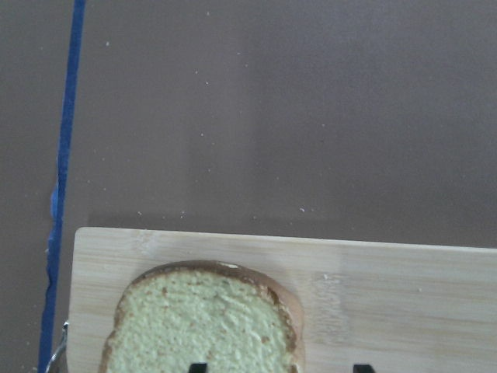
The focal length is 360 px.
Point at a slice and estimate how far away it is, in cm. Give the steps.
Pixel: (202, 327)
Opposite edges: (115, 317), (302, 317)
Apparent span = 302 - 115 = 187 px
Physical span ≈ 10.5 cm
Distance from the camera = focal length · physical span / apparent span = 360 · 10.5 / 187 = 20.2 cm
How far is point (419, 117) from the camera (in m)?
0.210
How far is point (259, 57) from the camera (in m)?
0.234
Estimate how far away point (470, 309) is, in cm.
18.3
